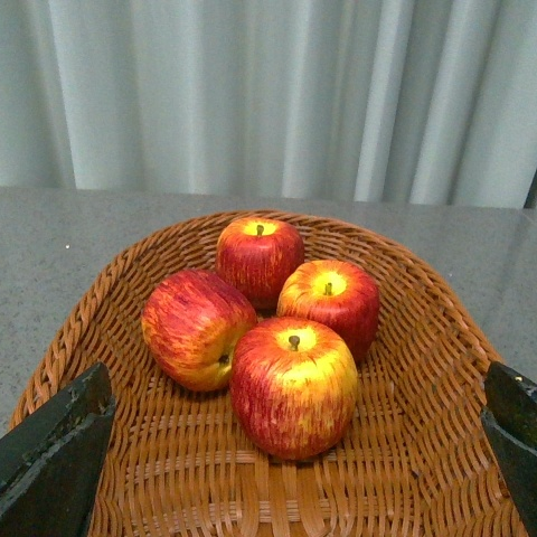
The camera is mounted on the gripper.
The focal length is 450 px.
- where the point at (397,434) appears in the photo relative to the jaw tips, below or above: Below.
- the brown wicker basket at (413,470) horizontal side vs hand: Right.
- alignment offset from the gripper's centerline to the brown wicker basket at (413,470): 0.080 metres to the right, 0.144 metres down.
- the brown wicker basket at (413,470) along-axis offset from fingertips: 0.079 metres.
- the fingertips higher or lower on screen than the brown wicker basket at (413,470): Higher.
